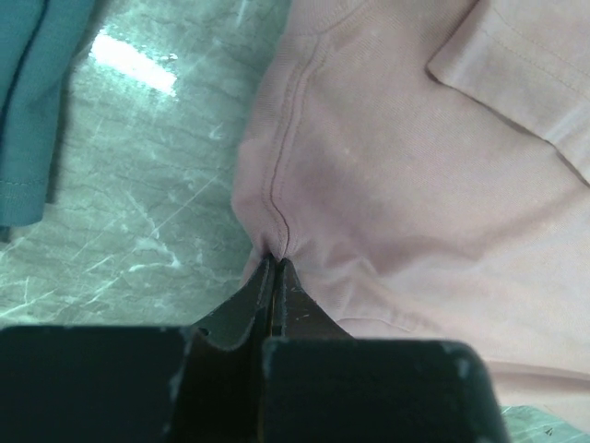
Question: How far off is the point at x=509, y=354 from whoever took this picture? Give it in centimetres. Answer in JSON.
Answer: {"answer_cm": 25.7}

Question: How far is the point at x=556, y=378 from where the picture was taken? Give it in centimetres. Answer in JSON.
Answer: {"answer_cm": 27.4}

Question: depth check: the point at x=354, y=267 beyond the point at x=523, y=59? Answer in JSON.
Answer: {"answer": true}

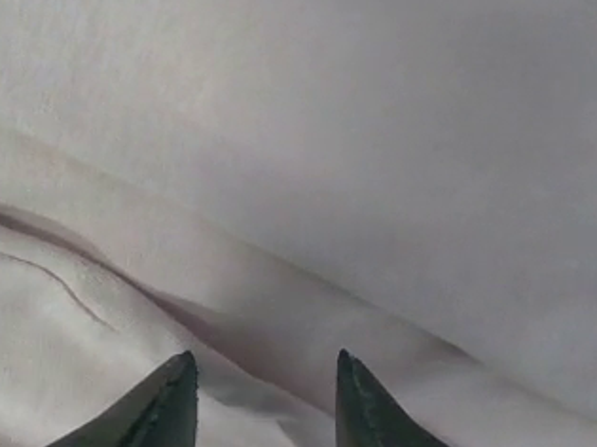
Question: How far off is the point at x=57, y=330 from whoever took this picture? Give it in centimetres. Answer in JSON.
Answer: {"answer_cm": 15.8}

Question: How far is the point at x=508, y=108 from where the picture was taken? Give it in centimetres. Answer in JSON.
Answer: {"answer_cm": 14.2}

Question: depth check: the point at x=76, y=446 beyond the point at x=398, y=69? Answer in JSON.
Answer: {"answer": false}

